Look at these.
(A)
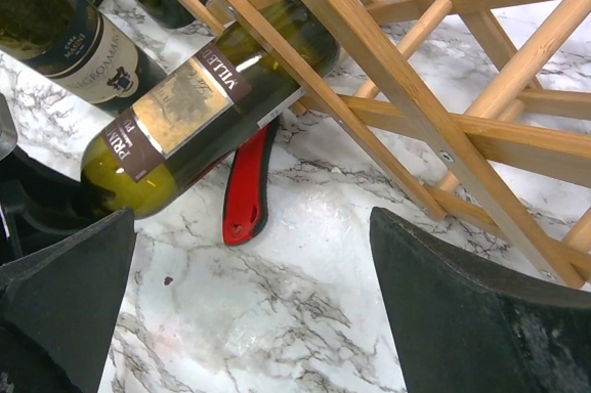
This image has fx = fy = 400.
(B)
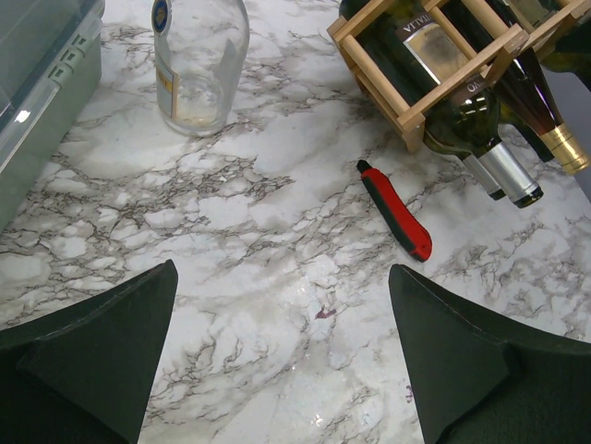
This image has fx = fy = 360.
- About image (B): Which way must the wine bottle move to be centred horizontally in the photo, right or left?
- left
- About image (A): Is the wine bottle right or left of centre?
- left
